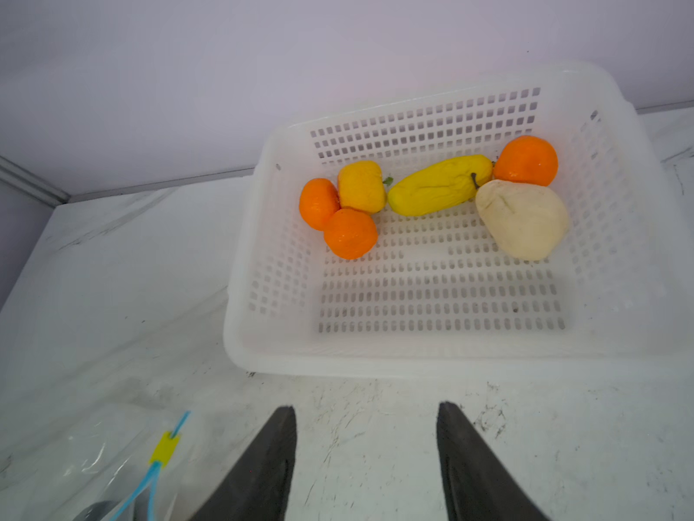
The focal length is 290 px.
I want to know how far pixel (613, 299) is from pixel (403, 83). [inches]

12.2 inches

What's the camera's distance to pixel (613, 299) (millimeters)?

228 millimeters

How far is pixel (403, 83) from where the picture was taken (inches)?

14.1 inches

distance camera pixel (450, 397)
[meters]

0.284 meters

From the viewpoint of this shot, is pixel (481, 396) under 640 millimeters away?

Yes

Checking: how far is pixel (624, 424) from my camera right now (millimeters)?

237 millimeters

